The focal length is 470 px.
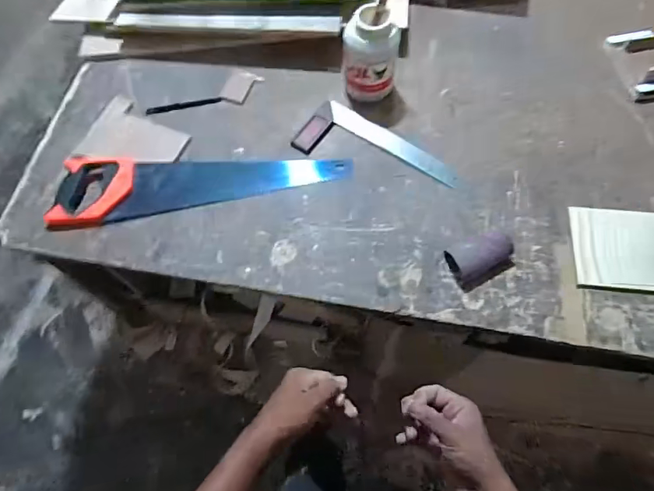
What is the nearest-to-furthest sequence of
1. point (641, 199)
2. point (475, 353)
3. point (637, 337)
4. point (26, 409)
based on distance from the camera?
point (637, 337) → point (641, 199) → point (475, 353) → point (26, 409)

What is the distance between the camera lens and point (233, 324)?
4.721 ft

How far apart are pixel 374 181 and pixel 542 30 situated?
475 mm

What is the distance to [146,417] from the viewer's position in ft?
4.750

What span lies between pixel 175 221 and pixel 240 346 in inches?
28.60

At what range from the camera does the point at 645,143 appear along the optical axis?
0.838 metres

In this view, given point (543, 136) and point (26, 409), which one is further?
point (26, 409)

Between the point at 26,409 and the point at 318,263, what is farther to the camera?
the point at 26,409

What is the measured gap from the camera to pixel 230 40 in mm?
941

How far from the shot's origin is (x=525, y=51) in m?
0.932

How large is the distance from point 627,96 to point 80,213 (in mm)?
1012

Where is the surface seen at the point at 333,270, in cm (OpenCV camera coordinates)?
(1.1, 4.0, 76.4)

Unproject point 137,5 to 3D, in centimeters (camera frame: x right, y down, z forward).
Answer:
(-38.8, -49.2, 95.7)

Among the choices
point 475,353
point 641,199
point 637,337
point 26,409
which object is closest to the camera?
point 637,337

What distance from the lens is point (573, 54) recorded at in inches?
36.06

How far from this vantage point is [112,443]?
1430mm

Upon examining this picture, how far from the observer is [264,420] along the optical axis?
21.32 inches

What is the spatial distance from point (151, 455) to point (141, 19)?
1.201 metres

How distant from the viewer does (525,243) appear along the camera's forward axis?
786mm

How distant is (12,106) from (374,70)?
1.699 meters

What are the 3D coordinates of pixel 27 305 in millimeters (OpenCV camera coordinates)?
(-1035, 206, 1616)

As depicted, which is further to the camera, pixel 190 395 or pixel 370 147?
pixel 190 395

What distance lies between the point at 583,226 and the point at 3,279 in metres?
1.816
